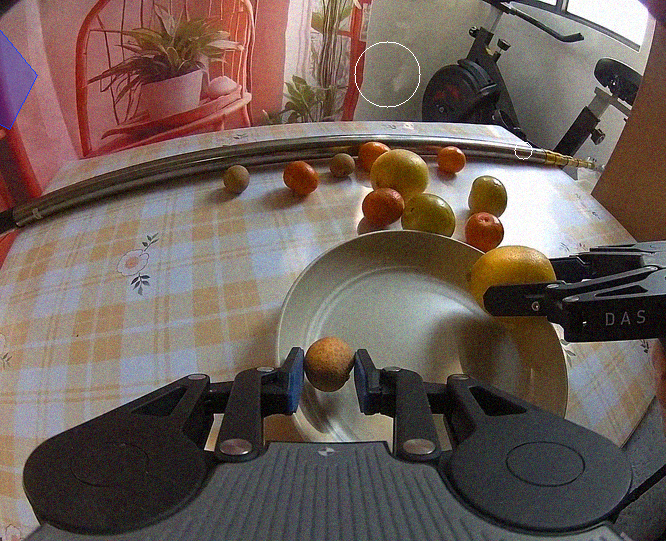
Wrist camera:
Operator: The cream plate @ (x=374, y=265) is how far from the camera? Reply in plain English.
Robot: It's 232 millimeters away.
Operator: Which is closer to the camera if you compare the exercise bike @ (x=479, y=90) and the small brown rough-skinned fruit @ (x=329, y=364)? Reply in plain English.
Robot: The small brown rough-skinned fruit, I think.
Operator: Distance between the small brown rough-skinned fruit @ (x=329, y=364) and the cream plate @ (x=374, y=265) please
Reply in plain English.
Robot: Around 111 millimeters.
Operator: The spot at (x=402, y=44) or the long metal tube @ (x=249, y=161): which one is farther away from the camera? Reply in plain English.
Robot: the spot at (x=402, y=44)
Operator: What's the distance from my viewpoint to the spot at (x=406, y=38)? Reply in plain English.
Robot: Around 1122 millimeters.
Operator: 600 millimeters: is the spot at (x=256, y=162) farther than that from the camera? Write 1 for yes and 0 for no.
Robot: 0
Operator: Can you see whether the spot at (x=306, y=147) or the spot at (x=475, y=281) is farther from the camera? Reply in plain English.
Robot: The more distant is the spot at (x=306, y=147).
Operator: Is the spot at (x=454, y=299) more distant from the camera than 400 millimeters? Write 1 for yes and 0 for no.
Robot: 0
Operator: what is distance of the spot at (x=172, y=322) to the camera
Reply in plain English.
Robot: About 198 millimeters from the camera.
